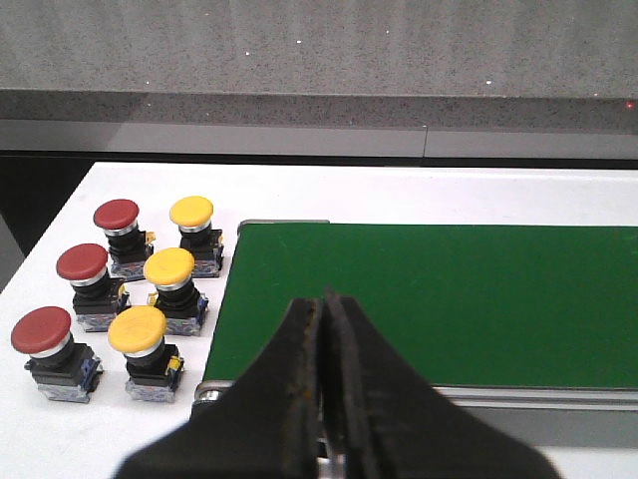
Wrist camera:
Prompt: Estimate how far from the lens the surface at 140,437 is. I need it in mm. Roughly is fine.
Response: 355 millimeters

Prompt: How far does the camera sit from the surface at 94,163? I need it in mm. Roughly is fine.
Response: 642 millimeters

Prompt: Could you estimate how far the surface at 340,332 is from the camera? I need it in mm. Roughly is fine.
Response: 98 millimeters

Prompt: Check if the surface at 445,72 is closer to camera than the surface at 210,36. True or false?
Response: true

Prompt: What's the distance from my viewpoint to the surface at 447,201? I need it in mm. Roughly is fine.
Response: 551 millimeters

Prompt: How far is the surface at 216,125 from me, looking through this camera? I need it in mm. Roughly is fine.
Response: 587 millimeters

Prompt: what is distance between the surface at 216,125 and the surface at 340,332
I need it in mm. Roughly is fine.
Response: 522 millimeters

